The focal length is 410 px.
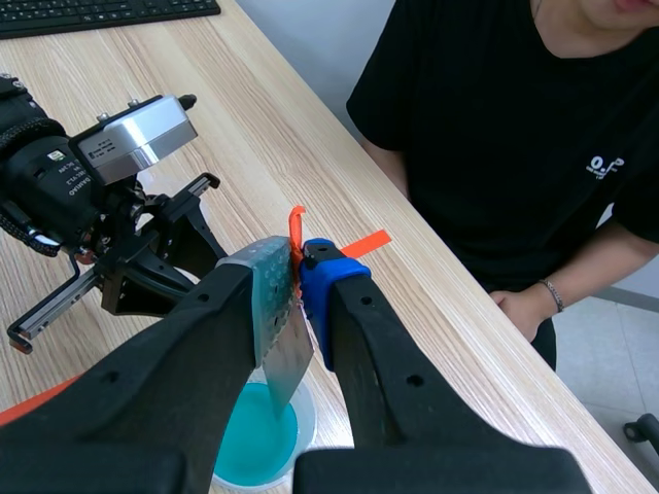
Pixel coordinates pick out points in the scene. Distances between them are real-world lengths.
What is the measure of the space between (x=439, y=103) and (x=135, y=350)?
513 mm

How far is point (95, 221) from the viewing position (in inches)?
9.56

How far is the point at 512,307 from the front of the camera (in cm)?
64.6

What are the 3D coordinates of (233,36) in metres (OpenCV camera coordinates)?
(-0.172, -0.348, 0.667)

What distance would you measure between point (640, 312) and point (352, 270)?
5.960ft

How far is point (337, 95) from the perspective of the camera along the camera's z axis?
932mm

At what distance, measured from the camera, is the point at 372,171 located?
0.574 metres

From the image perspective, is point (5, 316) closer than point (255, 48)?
Yes

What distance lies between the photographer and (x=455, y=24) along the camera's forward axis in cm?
44.9

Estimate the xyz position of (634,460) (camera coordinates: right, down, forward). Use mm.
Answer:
(891, 644, 1186)

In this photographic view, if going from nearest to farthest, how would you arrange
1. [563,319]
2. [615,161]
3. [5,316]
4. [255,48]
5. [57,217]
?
[57,217] → [5,316] → [615,161] → [255,48] → [563,319]

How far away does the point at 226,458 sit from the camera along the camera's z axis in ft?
1.106

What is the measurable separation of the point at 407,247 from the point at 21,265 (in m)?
0.423

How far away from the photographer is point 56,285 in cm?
39.5

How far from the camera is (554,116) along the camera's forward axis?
454 millimetres

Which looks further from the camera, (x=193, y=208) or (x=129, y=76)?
(x=129, y=76)

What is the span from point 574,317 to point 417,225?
117.4 centimetres
